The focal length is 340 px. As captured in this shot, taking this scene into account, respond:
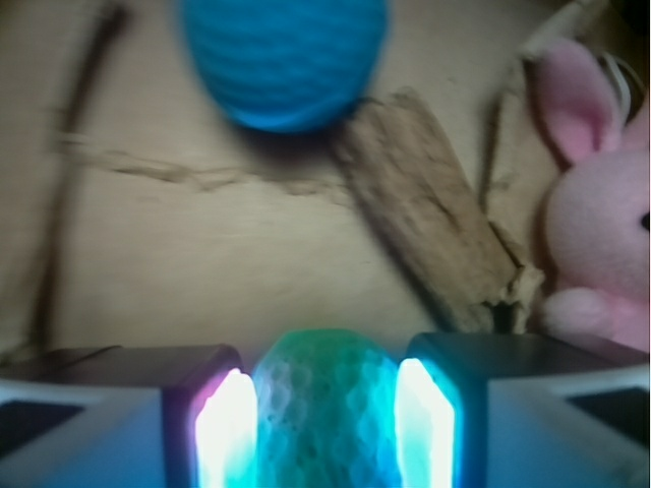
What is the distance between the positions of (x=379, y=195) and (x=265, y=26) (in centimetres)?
3.8

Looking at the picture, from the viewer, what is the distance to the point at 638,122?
2.68 inches

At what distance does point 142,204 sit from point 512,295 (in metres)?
0.086

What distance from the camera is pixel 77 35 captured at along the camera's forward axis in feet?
0.242

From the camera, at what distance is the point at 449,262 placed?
0.227 feet

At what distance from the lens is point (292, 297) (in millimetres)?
80

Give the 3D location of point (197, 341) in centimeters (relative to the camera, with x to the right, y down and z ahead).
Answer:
(-2.6, 2.2, 7.8)

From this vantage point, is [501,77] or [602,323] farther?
[501,77]

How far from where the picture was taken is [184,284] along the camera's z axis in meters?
0.078

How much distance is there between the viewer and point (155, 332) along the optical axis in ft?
0.254

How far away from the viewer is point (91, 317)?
76 millimetres

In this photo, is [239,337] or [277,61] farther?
[239,337]

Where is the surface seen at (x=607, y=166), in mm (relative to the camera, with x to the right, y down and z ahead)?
(63, -18, 66)

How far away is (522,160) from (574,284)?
0.031 metres

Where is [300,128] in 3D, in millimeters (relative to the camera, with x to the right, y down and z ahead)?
(-2, -22, 61)

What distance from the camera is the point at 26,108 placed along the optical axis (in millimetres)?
74

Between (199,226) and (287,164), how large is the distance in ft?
0.084

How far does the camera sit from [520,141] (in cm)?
7.8

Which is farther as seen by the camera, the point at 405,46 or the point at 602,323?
the point at 405,46

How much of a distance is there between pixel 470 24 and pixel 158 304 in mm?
106
